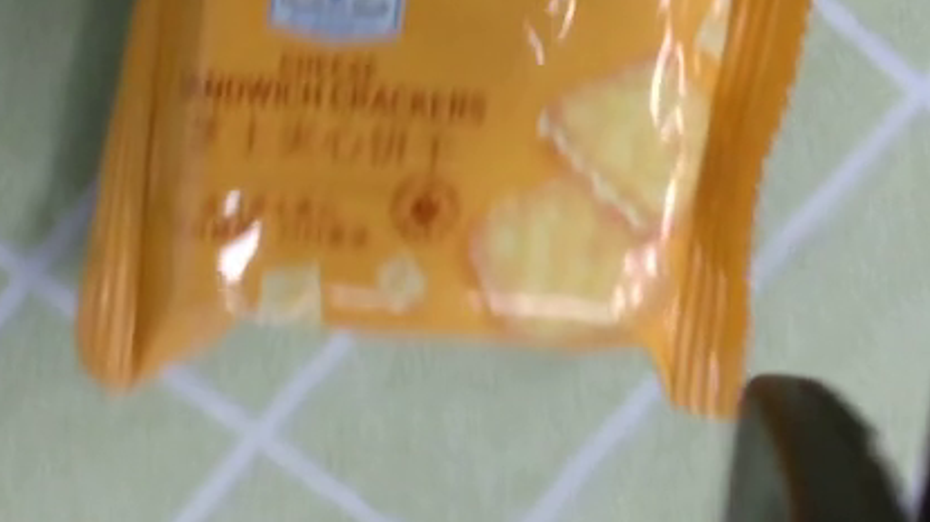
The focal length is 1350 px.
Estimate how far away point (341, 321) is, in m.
0.170
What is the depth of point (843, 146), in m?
0.195
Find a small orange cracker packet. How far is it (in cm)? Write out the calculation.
Pixel: (447, 164)
Opposite edges: (117, 97), (769, 152)
Size in pixels = √((769 − 117)² + (152 − 97)²) = 654 px
True size ≈ 8.4 cm
Depth = focal length × true size ÷ size in pixels = 1350 × 8.4 ÷ 654 = 17.3 cm
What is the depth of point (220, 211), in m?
0.169
